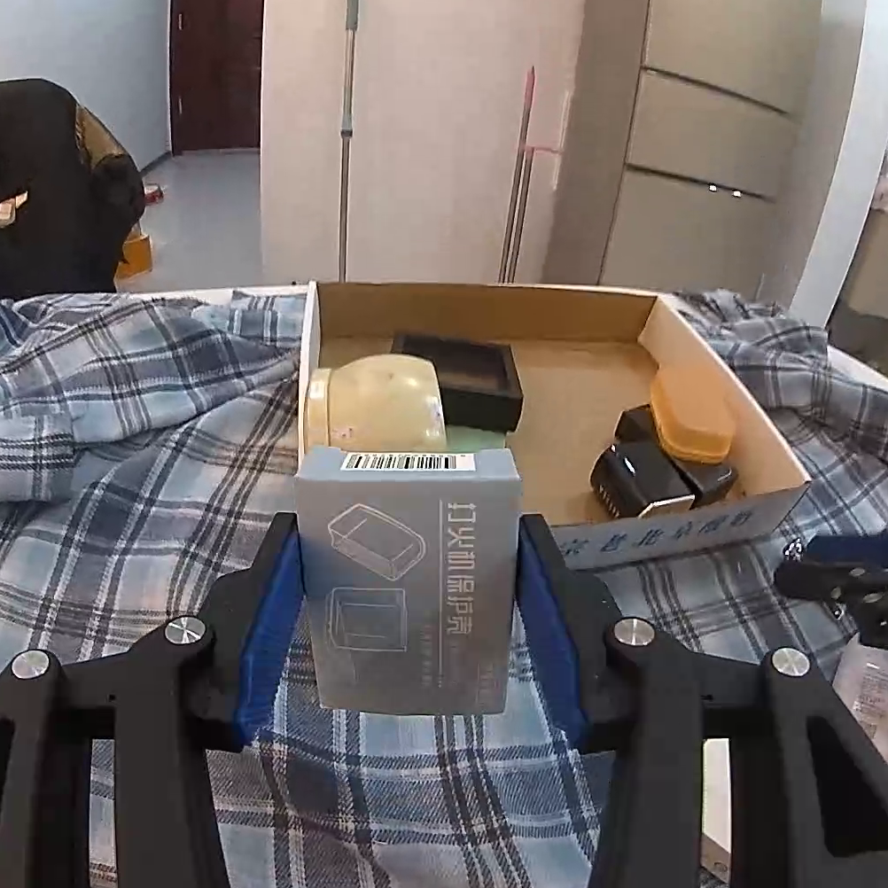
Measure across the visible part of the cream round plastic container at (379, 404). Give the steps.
Real size ≈ 4.6 cm
Edges: (305, 403), (441, 403)
Size in pixels = 441 - 305 = 136 px
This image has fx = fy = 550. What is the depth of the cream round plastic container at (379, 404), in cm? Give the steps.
Distance = focal length × real size / size in pixels = 550 × 4.6 / 136 = 18.6 cm
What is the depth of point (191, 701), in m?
0.063
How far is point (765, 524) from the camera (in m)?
0.227
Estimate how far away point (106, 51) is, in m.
2.421
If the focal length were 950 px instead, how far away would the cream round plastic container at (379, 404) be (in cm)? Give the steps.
Distance = focal length × real size / size in pixels = 950 × 4.6 / 136 = 32.1 cm
